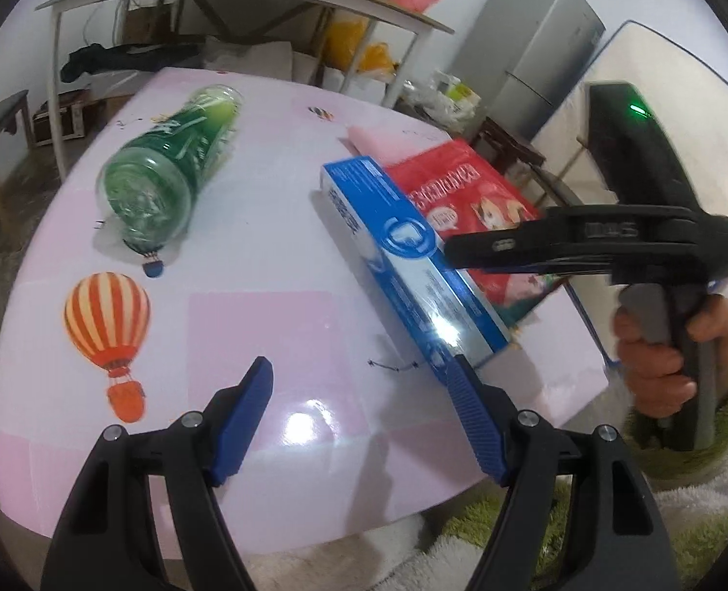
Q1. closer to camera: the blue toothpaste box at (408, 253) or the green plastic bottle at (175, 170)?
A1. green plastic bottle

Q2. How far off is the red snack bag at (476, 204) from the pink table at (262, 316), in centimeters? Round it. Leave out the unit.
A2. 23

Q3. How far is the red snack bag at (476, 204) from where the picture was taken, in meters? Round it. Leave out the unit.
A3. 0.28

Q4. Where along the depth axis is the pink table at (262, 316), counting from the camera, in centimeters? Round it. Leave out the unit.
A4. 17

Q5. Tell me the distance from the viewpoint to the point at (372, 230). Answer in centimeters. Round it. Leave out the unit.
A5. 21

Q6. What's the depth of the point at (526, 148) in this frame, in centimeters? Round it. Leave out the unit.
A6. 123

